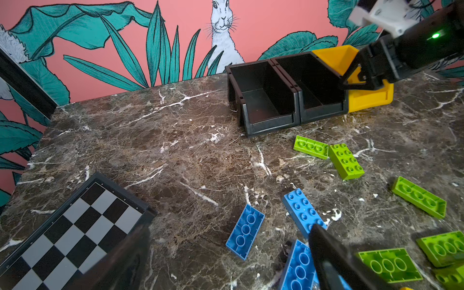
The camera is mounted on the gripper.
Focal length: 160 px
[INFO] grip width for the blue brick seen at column 245, row 231 (mm): 33
[INFO] range the blue brick seen at column 245, row 231 to the black plastic bin seen at column 263, row 95 (mm): 329
[INFO] camera range to the black plastic bin seen at column 263, row 95 (mm): 453
[INFO] depth order the yellow bin seen at column 337, row 56 vs the lime green studded plastic brick seen at column 390, row 263 - farther: yellow bin
